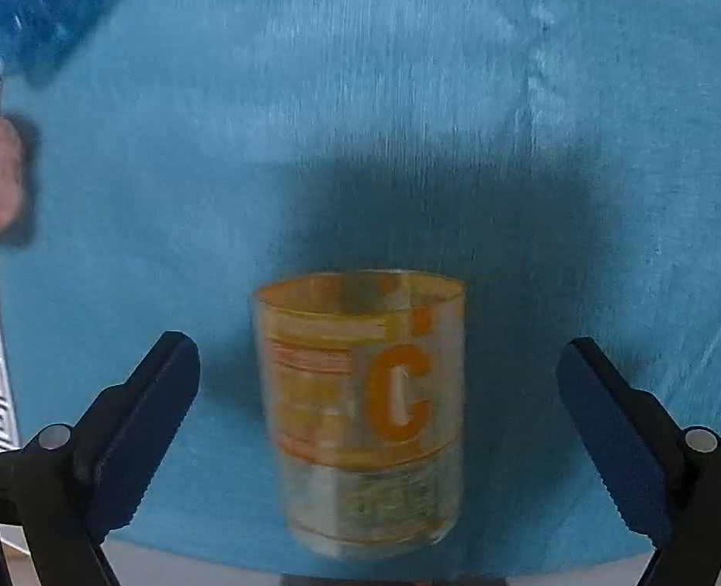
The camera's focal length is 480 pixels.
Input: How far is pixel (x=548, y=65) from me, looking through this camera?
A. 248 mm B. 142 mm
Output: B
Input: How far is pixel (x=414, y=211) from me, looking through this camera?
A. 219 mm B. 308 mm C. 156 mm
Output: C
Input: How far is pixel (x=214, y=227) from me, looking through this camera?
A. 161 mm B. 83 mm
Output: A
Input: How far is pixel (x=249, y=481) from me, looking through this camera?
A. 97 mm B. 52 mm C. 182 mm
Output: C
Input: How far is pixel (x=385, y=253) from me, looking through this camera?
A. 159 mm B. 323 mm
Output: A
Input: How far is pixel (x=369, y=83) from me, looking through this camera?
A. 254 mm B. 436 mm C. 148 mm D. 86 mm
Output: C
